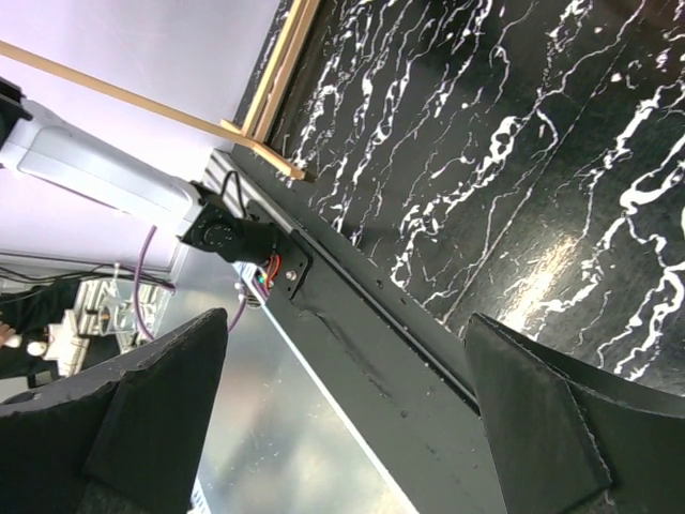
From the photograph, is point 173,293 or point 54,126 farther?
point 173,293

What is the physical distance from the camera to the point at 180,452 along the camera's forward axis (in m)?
0.108

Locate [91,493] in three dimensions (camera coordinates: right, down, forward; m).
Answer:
(-0.044, 0.040, 0.072)

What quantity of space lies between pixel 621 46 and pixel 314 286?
40.2cm

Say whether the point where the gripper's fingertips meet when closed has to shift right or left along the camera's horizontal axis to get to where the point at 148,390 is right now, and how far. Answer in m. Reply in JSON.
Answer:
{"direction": "left", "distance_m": 0.042}

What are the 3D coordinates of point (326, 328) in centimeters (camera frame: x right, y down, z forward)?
(-2.5, 8.3, 52.6)

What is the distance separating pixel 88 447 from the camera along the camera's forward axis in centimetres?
7.1

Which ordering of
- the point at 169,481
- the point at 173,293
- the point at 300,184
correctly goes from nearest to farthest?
the point at 169,481
the point at 300,184
the point at 173,293

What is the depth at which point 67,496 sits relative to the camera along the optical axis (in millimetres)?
68

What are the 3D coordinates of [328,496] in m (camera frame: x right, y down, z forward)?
(-0.022, 0.277, 0.492)

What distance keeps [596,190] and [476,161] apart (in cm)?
11.5

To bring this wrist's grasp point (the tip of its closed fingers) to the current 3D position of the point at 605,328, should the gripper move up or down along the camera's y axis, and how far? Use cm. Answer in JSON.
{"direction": "down", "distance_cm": 3.1}

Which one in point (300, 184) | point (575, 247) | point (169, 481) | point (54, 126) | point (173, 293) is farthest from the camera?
point (173, 293)

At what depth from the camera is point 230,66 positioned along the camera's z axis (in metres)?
0.758

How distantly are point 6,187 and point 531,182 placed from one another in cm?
77.4

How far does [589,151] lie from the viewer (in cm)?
34.0

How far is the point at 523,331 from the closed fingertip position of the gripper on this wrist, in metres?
0.263

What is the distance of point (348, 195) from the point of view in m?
0.537

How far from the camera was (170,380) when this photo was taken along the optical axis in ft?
0.336

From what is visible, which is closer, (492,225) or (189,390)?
(189,390)

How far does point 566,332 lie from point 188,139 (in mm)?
729

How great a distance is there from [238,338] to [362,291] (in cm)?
27.0

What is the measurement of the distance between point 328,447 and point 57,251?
624 mm

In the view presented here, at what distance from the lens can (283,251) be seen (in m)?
0.602

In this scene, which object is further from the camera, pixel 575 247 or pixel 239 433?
pixel 239 433

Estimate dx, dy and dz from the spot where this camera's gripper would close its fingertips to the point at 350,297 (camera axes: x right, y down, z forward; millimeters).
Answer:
(6, 24, 359)

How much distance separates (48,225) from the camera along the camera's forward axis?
0.733m
